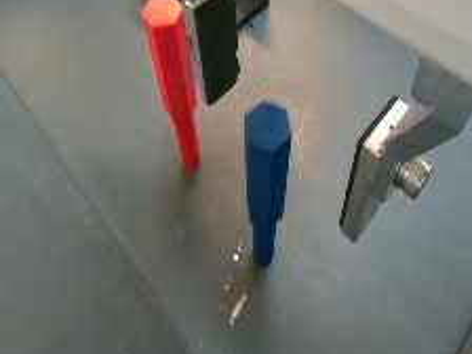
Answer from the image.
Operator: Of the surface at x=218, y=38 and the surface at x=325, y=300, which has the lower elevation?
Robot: The surface at x=325, y=300
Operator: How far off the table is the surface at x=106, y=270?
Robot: 0.022 m
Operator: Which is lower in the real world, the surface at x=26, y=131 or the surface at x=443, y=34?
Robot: The surface at x=26, y=131
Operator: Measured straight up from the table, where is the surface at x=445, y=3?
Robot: 0.174 m
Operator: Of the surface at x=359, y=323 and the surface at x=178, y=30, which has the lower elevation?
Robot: The surface at x=359, y=323
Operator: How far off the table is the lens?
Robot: 0.211 m
